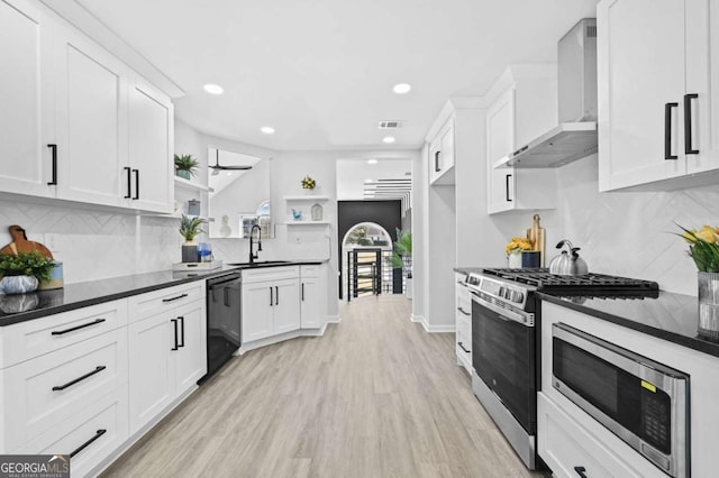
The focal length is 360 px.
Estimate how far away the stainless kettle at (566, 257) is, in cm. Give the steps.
Opposite edges: (548, 268), (588, 268)
Actual size ≈ 24.9 cm
Apparent size = 588 - 548 = 40 px
Depth = focal length * actual size / apparent size = 360 * 24.9 / 40 = 224.1 cm
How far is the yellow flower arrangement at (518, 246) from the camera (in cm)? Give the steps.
Opposite edges: (504, 247), (531, 241)
Actual size ≈ 24.0 cm
Apparent size = sqrt((531 - 504)^2 + (247 - 241)^2) = 28 px
Depth = focal length * actual size / apparent size = 360 * 24.0 / 28 = 308.6 cm
